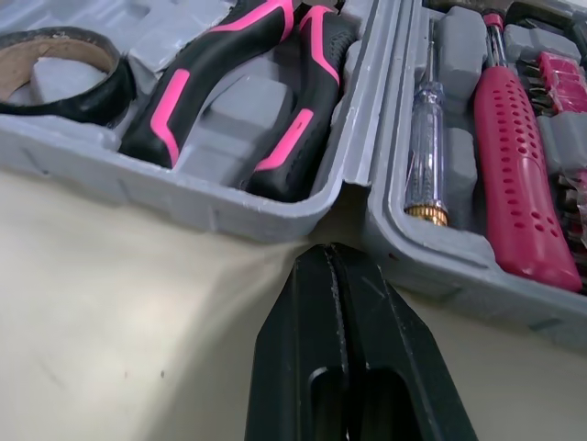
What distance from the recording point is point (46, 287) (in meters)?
0.089

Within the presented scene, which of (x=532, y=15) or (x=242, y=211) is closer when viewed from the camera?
(x=242, y=211)

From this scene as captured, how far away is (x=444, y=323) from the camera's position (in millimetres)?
97

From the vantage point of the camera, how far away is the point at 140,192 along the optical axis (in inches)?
3.46

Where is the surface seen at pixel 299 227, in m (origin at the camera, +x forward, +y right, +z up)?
(0.086, 0.001, -0.001)

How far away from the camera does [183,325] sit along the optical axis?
0.089m

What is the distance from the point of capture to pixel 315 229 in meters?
0.105

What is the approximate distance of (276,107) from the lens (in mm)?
118

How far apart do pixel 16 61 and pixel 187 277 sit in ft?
0.274

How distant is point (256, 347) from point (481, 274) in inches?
2.06

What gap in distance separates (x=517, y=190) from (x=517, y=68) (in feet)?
0.289

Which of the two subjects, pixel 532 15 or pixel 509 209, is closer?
pixel 509 209

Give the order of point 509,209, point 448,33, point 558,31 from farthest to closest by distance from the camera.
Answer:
1. point 558,31
2. point 448,33
3. point 509,209

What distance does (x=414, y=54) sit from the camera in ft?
0.434

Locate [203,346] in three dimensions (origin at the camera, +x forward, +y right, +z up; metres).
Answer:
(0.087, -0.022, -0.030)

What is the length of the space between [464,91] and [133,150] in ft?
0.400

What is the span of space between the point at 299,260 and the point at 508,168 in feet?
0.239

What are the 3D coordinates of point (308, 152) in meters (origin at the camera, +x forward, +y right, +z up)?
(0.096, 0.004, 0.019)

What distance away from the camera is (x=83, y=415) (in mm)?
76

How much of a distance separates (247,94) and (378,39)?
56mm

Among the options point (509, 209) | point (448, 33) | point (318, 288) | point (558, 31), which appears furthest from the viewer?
point (558, 31)

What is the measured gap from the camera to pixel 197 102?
107 millimetres
